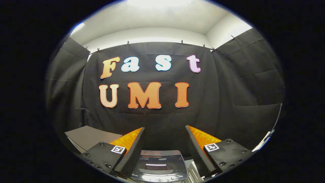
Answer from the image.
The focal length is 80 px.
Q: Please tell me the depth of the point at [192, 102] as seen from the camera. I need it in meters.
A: It's about 0.935 meters away.
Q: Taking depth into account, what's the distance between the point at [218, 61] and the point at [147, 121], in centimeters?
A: The distance is about 135.8 centimeters.
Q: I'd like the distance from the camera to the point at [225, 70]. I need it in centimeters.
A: It's 85.5 centimeters away.
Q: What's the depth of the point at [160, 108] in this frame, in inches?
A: Estimated at 34.9 inches.
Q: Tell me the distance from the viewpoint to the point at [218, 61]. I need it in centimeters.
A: Around 95.5 centimeters.
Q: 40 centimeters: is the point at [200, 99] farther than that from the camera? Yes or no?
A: Yes
